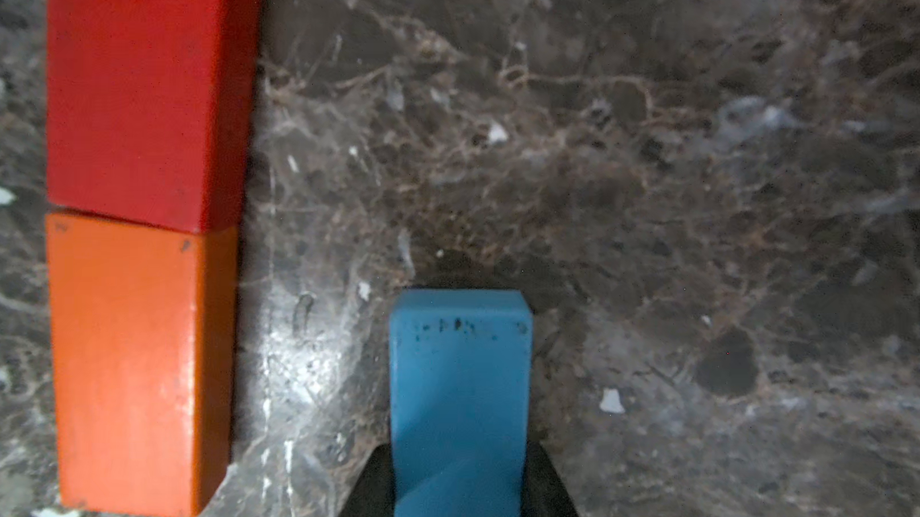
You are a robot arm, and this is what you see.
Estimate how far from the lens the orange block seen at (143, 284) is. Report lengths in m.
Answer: 0.074
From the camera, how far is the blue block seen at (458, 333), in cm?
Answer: 7.7
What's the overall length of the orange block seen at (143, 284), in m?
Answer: 0.060
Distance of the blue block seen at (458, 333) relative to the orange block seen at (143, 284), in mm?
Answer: 62
